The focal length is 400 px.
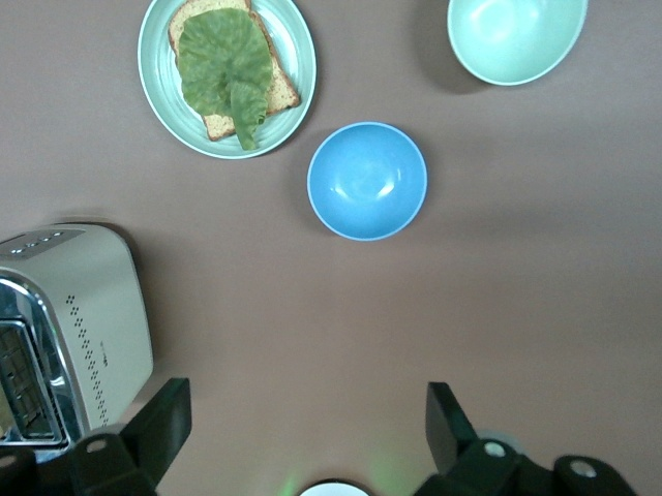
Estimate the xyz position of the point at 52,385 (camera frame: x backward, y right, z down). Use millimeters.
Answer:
(-409, -290, 138)

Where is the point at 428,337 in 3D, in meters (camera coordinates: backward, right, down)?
(-0.577, 0.136, 0.122)

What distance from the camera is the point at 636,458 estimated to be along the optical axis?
641 mm

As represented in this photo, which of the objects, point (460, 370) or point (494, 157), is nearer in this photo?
point (494, 157)

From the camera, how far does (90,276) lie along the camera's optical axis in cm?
44.2

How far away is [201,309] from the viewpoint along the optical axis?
57.0 centimetres

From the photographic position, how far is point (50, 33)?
1.496ft

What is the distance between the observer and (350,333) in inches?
22.76

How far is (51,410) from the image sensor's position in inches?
16.60

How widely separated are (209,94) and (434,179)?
0.936 ft

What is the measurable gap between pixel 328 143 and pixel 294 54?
0.362 ft

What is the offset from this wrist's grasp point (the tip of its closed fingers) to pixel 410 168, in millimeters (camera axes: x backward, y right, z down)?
(-298, 98, -159)

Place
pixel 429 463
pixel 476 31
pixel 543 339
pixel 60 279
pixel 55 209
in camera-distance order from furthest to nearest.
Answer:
pixel 429 463 → pixel 543 339 → pixel 55 209 → pixel 476 31 → pixel 60 279

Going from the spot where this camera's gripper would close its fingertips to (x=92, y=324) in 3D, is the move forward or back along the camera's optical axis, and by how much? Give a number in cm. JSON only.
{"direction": "forward", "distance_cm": 27.3}

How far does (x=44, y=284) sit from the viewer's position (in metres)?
0.384

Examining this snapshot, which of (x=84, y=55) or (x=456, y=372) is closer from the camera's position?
(x=84, y=55)

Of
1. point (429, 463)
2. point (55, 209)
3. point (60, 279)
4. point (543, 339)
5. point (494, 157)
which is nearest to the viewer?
point (60, 279)

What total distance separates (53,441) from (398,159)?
497 mm

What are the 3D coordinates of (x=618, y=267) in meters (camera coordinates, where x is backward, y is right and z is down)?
(-0.535, 0.382, 0.020)

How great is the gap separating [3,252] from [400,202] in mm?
428

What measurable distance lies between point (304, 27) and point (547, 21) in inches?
10.19

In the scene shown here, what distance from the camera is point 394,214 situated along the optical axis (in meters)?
0.479

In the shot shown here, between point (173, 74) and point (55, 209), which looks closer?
point (173, 74)

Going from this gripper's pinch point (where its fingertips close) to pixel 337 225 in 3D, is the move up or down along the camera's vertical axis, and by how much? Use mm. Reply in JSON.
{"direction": "up", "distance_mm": 94}

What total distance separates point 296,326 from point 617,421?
52.0cm

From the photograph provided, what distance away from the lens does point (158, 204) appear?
1.708 ft

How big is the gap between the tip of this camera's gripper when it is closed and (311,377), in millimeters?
459
